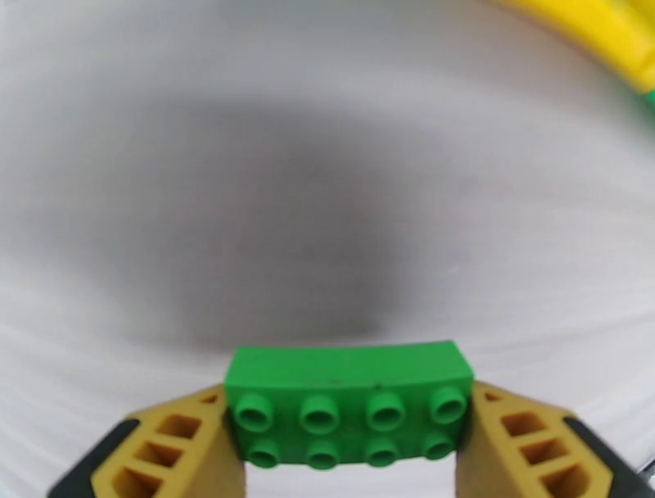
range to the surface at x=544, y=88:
130 mm.
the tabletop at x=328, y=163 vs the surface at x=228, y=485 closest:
The surface at x=228, y=485.
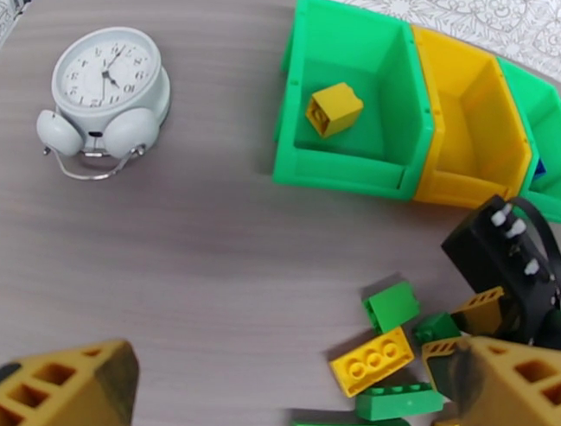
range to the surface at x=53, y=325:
228 mm.
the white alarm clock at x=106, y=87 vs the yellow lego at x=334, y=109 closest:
The white alarm clock.
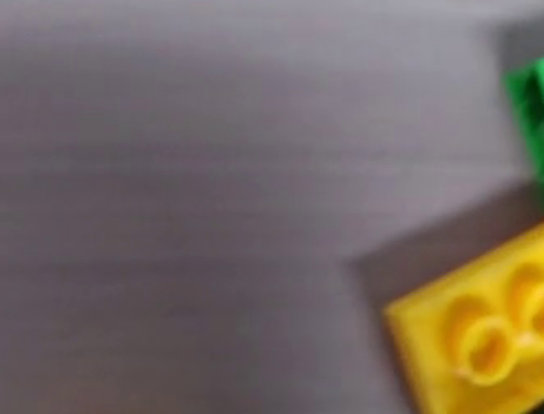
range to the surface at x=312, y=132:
134 mm.
